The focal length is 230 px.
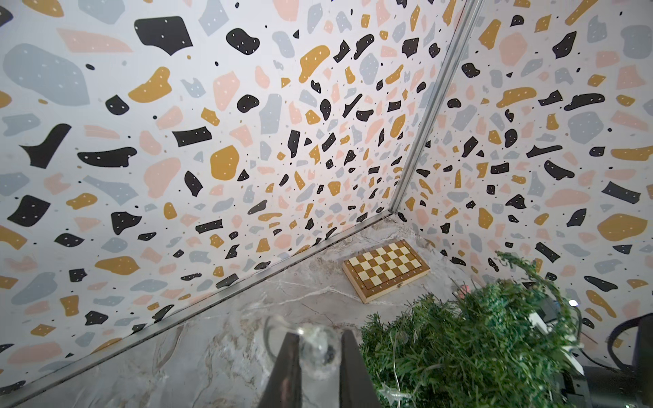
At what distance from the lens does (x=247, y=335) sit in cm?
52.2

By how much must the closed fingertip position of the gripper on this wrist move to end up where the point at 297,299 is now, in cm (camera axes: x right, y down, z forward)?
(-6.6, 16.3, 50.5)

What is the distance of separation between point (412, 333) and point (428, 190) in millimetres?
591

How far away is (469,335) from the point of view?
218mm

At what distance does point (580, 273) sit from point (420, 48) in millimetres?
645

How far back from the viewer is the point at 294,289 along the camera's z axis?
618 millimetres

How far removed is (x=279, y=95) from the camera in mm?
418

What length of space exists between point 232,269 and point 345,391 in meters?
0.582

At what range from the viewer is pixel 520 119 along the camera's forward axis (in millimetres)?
558

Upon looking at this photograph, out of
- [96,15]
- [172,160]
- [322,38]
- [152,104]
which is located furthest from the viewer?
[322,38]

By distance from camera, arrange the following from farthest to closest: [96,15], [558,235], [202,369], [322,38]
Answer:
[558,235]
[202,369]
[322,38]
[96,15]

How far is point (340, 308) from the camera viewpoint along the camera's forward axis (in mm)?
597

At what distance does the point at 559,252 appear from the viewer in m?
0.570

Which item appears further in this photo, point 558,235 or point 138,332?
point 558,235

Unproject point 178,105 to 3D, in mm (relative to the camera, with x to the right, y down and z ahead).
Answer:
(-206, -142, 327)

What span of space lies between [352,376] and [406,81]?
697mm

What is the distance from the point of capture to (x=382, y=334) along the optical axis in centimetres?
33.8

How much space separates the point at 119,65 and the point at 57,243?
248 mm

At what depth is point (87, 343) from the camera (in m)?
0.435

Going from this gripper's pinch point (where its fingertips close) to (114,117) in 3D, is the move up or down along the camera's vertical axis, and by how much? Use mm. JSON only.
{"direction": "up", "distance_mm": 163}

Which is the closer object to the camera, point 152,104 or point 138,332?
point 152,104

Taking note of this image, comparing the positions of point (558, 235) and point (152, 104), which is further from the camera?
point (558, 235)

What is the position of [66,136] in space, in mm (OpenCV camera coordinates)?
(-303, -85, 271)

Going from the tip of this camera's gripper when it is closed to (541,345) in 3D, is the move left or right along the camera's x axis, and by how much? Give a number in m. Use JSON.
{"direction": "right", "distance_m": 0.168}

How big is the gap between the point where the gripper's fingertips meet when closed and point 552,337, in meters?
0.200

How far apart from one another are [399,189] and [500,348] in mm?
754

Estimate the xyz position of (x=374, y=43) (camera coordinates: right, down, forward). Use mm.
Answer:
(109, -336, 485)
